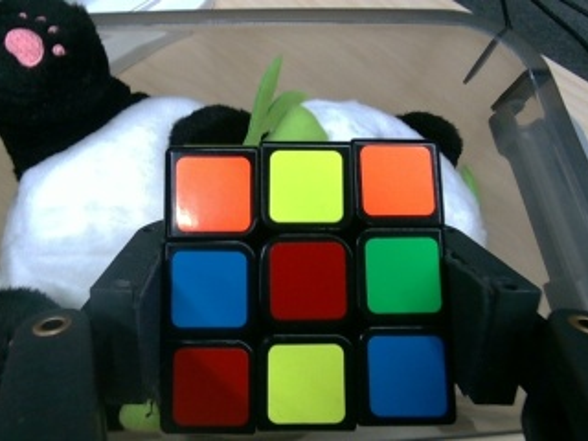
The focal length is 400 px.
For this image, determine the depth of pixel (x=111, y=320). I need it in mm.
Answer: 64
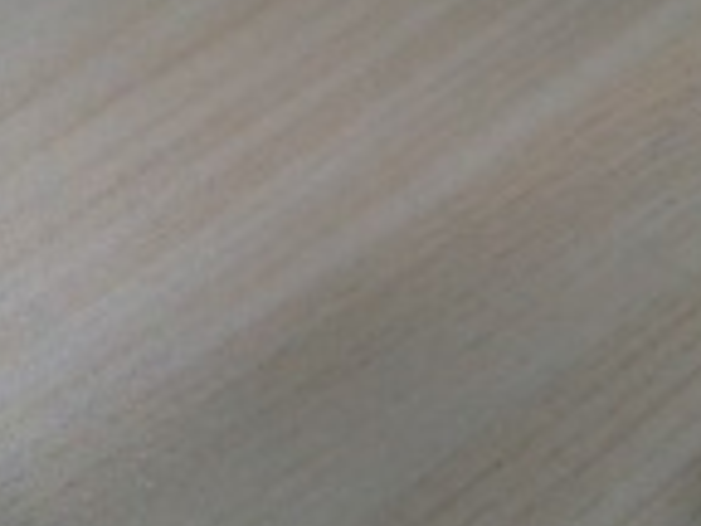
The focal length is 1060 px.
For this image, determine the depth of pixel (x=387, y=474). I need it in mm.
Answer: 100
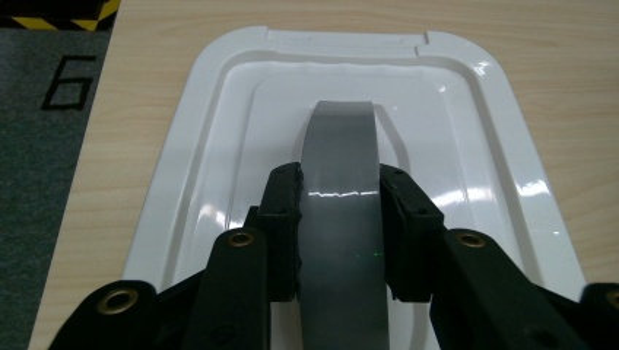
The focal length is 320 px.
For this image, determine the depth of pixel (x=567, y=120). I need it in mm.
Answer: 226
